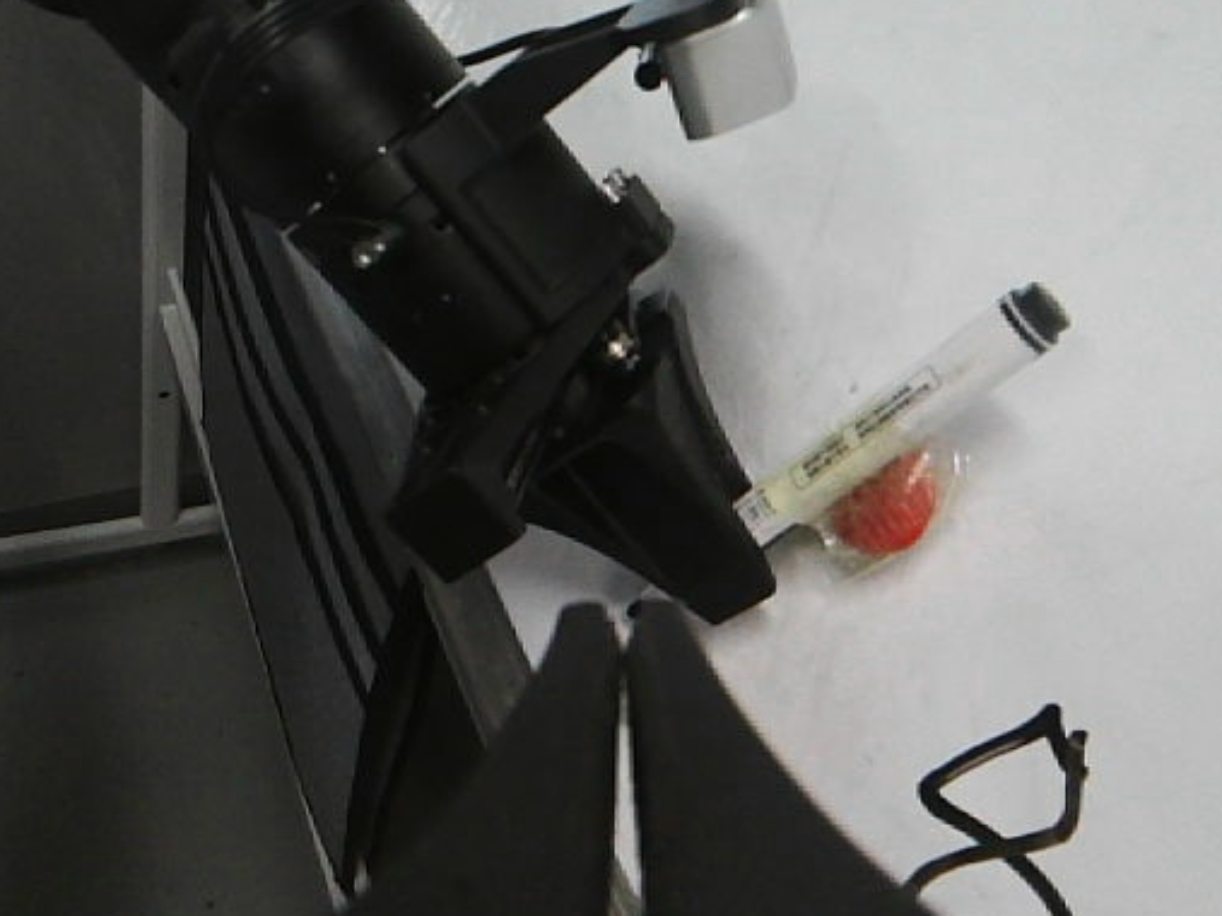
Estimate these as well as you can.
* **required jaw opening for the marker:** 1.4 centimeters.
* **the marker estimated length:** 9.2 centimeters.
